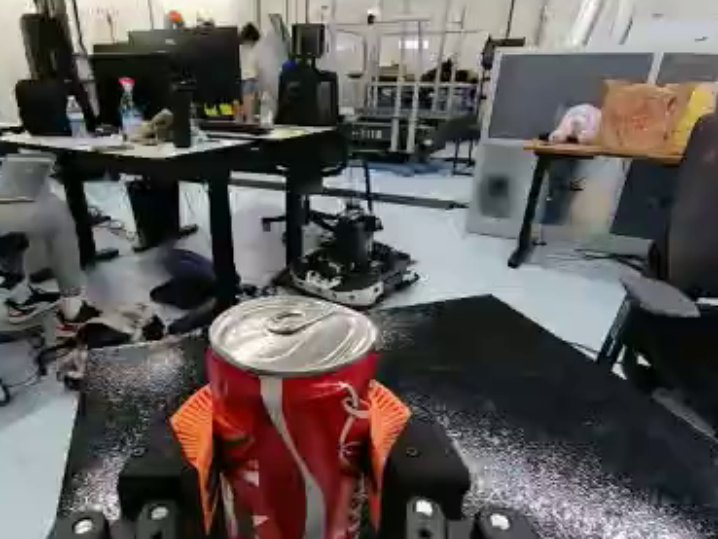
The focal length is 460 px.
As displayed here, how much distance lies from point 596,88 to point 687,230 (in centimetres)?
214.7

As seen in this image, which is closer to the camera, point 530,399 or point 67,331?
point 530,399

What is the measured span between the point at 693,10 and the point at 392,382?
332.99 inches

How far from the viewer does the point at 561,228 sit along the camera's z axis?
3.450m

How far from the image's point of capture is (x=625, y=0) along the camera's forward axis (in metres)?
3.411

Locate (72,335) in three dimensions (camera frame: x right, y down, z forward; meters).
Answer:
(-1.187, 0.270, 1.769)

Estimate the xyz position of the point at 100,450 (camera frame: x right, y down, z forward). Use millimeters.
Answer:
(-182, 127, 294)

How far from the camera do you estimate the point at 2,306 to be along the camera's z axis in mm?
2001

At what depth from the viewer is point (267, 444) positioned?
0.146 m

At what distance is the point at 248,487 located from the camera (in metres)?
0.155

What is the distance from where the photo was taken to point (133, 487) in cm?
11.7

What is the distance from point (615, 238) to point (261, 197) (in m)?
2.902

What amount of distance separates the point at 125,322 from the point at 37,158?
72.1cm

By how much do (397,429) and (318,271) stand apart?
232.8cm

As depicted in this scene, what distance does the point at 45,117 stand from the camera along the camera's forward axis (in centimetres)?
188.9

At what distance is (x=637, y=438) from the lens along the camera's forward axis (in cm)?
36.6

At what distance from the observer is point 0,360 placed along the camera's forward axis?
1.667m

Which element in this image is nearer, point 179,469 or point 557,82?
point 179,469

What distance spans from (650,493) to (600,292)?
269.8 cm

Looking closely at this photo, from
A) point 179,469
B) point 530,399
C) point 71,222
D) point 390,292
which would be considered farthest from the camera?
point 390,292

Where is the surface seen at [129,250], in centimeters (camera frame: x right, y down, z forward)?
(-158.5, -14.0, 305.9)

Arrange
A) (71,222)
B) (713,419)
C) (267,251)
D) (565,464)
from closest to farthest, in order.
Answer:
1. (565,464)
2. (713,419)
3. (71,222)
4. (267,251)

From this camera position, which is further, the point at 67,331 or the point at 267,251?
the point at 267,251
